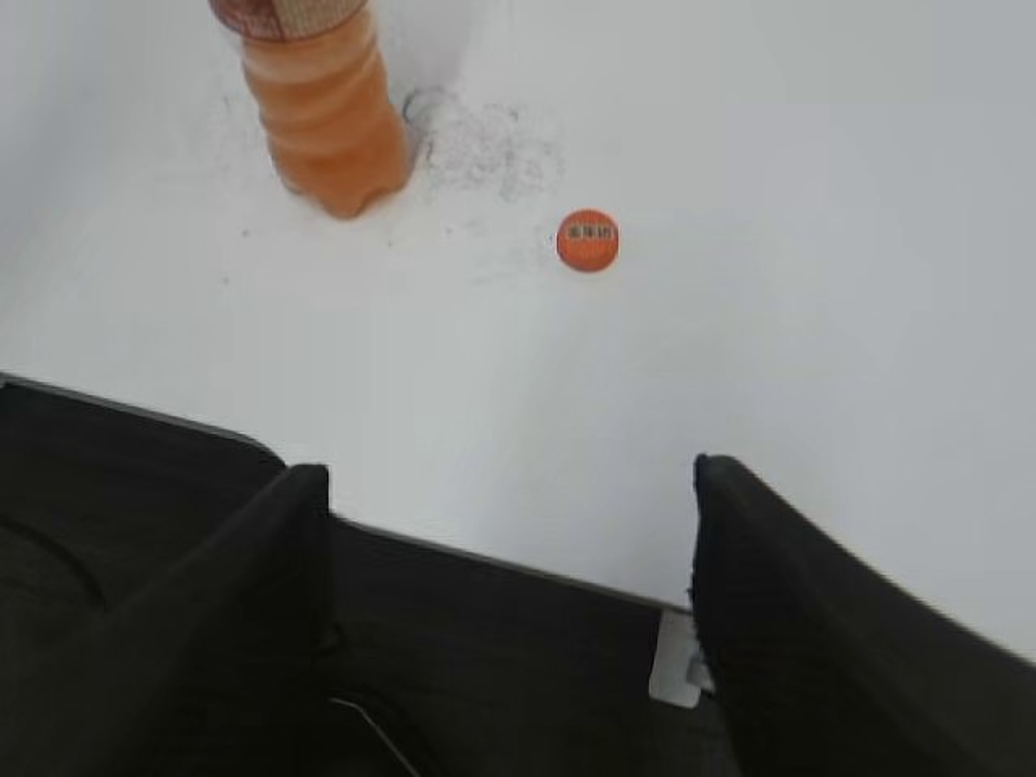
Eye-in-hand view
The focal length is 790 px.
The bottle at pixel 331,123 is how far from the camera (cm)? 32.4cm
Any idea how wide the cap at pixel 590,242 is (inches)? 1.1in
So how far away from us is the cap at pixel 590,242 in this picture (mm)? 364mm
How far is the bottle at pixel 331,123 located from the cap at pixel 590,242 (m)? 0.123m
